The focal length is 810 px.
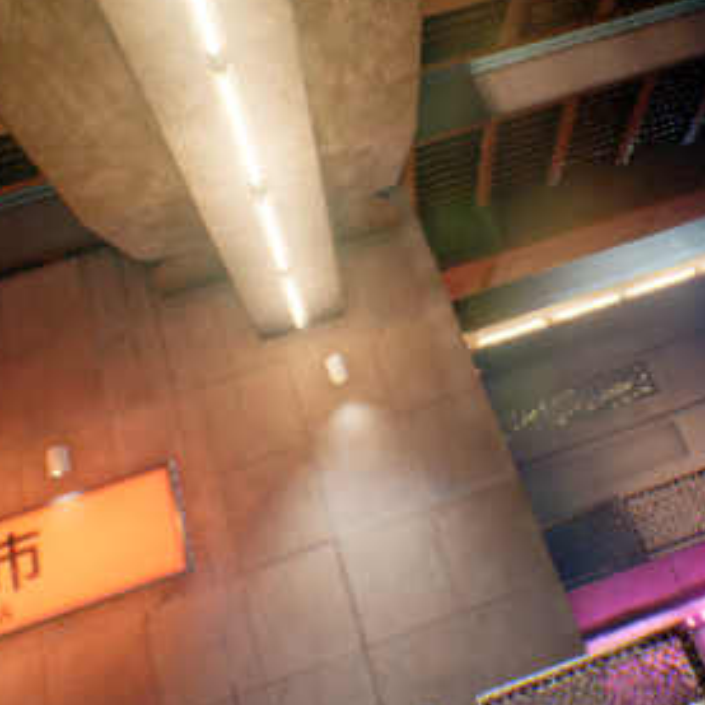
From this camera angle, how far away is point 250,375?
1411 cm

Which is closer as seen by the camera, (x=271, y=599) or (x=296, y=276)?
(x=296, y=276)

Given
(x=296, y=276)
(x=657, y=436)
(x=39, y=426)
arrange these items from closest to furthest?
(x=296, y=276), (x=39, y=426), (x=657, y=436)

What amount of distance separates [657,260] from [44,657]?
60.8 feet

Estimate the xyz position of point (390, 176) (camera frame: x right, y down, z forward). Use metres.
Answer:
(0.62, -2.88, 12.81)

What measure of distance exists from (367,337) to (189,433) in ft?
10.9

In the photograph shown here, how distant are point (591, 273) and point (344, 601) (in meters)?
14.1

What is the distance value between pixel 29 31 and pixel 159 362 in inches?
316

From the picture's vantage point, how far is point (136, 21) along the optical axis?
6.18m

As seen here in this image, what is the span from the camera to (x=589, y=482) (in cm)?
3829

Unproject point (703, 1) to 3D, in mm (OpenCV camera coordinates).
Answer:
(7420, -7388, 15879)

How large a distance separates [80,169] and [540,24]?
27.5 ft

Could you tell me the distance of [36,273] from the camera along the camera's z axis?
48.6ft

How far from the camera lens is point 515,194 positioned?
1863 centimetres

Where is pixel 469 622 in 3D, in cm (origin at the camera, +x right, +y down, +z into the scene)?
(173, 377, 1295)

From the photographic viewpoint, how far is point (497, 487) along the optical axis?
1343 centimetres

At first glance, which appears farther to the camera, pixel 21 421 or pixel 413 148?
pixel 413 148

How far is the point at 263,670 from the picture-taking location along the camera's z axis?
12.9 meters

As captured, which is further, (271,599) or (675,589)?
(675,589)

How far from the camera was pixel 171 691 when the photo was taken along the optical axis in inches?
509

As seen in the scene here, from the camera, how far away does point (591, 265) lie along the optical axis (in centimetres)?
2381

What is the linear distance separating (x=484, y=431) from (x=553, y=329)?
93.9ft

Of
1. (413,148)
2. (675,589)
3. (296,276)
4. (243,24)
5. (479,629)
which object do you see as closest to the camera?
(243,24)
